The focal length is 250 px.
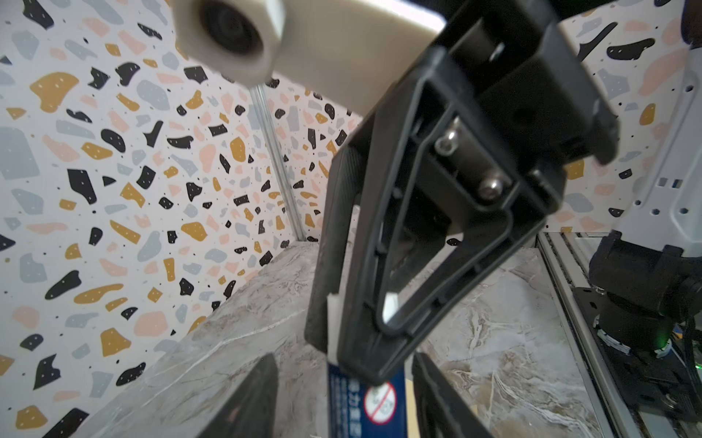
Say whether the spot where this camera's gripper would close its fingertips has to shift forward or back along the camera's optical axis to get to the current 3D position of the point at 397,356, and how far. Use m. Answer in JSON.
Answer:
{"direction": "back", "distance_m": 0.023}

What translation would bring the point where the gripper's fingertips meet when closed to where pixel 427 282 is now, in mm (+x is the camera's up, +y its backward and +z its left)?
(35, 12, -28)

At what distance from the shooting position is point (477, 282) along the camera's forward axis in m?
0.081

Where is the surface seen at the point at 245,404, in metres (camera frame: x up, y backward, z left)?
(-0.046, -0.069, 0.028)

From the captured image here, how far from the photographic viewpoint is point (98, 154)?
0.449m

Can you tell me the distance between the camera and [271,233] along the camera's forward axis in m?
0.823

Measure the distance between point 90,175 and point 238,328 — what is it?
38.1 centimetres

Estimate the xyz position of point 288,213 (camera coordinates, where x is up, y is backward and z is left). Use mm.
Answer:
(59, -889, 208)

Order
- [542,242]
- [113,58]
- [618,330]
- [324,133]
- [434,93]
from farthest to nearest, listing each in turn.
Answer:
[324,133] → [542,242] → [113,58] → [618,330] → [434,93]

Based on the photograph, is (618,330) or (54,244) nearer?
(618,330)

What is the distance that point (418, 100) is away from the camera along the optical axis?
0.247 feet

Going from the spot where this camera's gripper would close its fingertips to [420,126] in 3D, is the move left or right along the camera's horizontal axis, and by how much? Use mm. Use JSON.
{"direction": "right", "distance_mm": 24}

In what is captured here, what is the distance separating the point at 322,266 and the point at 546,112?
0.279 feet

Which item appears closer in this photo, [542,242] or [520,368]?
[520,368]

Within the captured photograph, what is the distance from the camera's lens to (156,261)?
52.9 centimetres

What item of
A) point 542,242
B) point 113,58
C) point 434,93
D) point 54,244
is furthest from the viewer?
point 542,242

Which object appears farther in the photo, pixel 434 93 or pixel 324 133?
pixel 324 133

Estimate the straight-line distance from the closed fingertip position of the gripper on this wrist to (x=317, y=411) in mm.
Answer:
318

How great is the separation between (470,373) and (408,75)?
1.288ft

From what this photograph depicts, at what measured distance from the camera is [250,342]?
49.4cm

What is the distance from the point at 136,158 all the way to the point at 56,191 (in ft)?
0.428

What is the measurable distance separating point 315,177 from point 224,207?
0.292 meters

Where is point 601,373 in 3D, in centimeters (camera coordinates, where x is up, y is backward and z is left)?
(-17.0, -31.3, -32.7)

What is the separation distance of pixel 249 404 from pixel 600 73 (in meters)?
0.722

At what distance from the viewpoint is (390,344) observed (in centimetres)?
7.1

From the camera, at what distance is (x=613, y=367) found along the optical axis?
12.25 inches

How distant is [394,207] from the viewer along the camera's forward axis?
0.238 ft
